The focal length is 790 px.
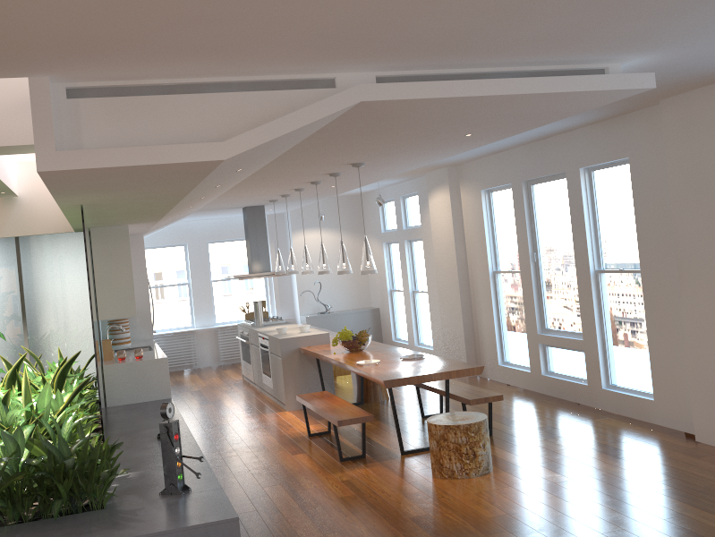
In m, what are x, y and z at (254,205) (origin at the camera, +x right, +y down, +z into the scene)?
(-1.46, -0.89, 11.14)

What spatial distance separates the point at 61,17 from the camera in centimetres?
280

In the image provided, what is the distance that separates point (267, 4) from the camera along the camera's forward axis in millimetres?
2916

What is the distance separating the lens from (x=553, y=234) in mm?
8419

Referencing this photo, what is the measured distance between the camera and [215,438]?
8.06 m

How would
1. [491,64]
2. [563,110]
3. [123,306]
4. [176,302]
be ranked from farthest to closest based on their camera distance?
1. [176,302]
2. [123,306]
3. [563,110]
4. [491,64]

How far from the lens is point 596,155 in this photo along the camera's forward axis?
24.4 feet

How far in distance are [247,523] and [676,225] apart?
13.0 feet

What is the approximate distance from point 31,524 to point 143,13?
3.15 meters

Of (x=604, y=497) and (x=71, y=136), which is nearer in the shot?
(x=71, y=136)

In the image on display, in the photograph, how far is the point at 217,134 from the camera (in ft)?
13.1

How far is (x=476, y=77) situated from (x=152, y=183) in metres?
1.95

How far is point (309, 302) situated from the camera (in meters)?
13.7

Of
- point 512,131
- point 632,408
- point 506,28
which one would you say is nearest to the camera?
point 506,28

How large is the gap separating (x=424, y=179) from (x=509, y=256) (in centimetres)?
229

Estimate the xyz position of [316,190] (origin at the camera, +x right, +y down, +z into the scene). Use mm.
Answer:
(-499, -948, 9557)

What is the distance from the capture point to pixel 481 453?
601 centimetres

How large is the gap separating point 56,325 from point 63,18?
6.55 m

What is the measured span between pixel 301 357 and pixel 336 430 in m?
2.52

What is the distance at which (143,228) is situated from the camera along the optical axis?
373 inches

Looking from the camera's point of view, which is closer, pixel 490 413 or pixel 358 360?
pixel 490 413

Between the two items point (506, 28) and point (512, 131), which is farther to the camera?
point (512, 131)

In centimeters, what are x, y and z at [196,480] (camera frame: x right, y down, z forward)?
(-105, 138, 518)
